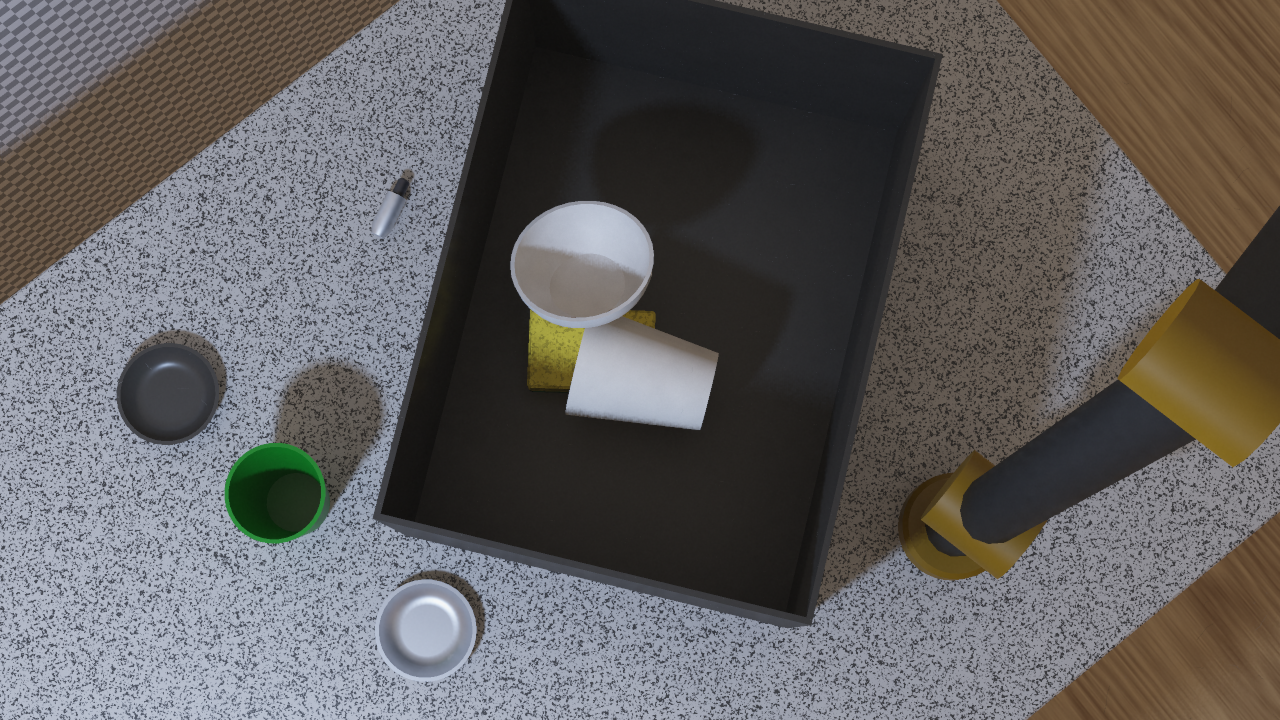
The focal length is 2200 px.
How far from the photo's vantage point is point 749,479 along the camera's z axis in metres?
1.686

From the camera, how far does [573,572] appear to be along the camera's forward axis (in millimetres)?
1577

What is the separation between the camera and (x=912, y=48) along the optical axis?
150.8 centimetres

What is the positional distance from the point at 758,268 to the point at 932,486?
21.6 centimetres

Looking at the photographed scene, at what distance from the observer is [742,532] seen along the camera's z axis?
1.681m

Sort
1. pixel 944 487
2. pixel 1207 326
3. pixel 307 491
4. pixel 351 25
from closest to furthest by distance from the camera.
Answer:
pixel 1207 326, pixel 944 487, pixel 307 491, pixel 351 25

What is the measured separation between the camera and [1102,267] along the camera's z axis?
1712mm

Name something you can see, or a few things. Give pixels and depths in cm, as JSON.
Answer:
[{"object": "cup", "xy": [276, 493], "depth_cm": 168.2}]

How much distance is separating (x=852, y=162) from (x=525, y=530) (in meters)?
0.383

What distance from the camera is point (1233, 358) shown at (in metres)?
1.003

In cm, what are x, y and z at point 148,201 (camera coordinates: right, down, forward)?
(-38.3, -12.4, 171.5)

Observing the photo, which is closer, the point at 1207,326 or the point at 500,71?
the point at 1207,326

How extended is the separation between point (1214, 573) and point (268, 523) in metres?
1.337

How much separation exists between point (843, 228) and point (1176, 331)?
0.719 metres

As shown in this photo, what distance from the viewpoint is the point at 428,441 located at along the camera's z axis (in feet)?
5.394

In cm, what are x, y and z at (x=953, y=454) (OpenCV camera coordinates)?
(24.1, 7.3, 169.2)

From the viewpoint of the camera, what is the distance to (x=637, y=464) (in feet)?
5.535

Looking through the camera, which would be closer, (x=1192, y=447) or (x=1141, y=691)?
(x=1192, y=447)
